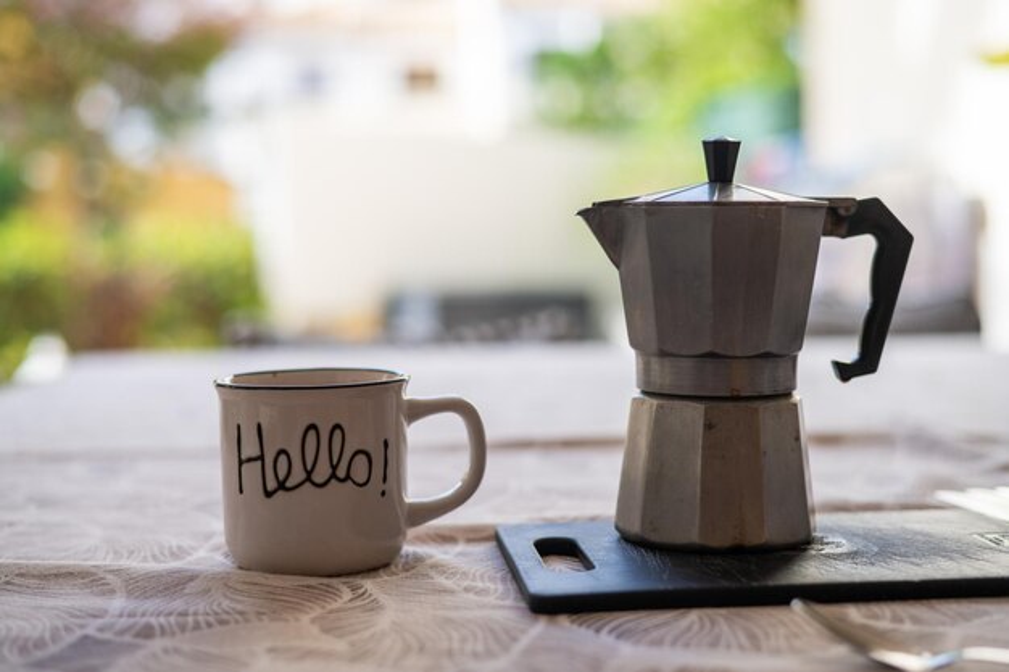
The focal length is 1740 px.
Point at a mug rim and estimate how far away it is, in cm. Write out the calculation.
Location: (328, 385)
Edges: (215, 382), (408, 376)
Size in pixels = √((408 - 215)² + (382 - 376)²) = 193 px
Real size ≈ 9.1 cm
Distance from the camera = focal length × real size / size in pixels = 1740 × 9.1 / 193 = 82.0 cm
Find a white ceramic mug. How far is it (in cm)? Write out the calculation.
Location: (328, 466)
Edges: (224, 482), (485, 447)
Size in pixels = √((485 - 224)² + (482 - 447)²) = 263 px
Real size ≈ 11.9 cm
Distance from the camera = focal length × real size / size in pixels = 1740 × 11.9 / 263 = 78.7 cm
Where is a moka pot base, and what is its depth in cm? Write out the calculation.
Location: (714, 474)
Edges: (621, 472), (808, 476)
Size in pixels = √((808 - 621)² + (476 - 472)²) = 187 px
Real size ≈ 8.8 cm
Distance from the camera = focal length × real size / size in pixels = 1740 × 8.8 / 187 = 81.9 cm
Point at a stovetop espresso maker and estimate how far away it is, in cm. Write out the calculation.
Location: (727, 350)
Edges: (701, 547), (737, 141)
Size in pixels = √((737 - 701)² + (547 - 141)²) = 408 px
Real size ≈ 19.1 cm
Distance from the camera = focal length × real size / size in pixels = 1740 × 19.1 / 408 = 81.5 cm
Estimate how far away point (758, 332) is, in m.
0.81
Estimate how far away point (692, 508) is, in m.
0.81
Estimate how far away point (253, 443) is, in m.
0.79
